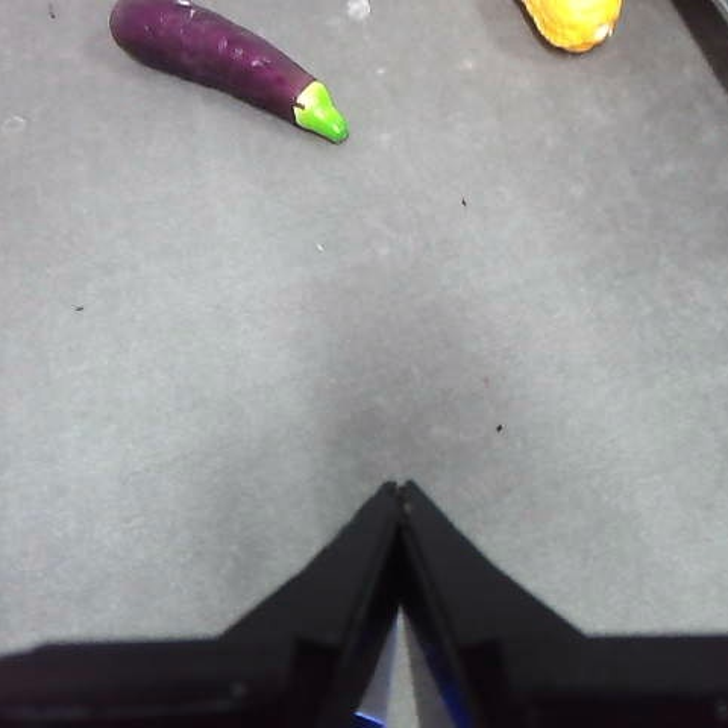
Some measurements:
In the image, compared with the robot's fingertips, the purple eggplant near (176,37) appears higher.
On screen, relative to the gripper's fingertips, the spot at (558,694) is lower.
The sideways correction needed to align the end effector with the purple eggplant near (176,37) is 5 in to the left.
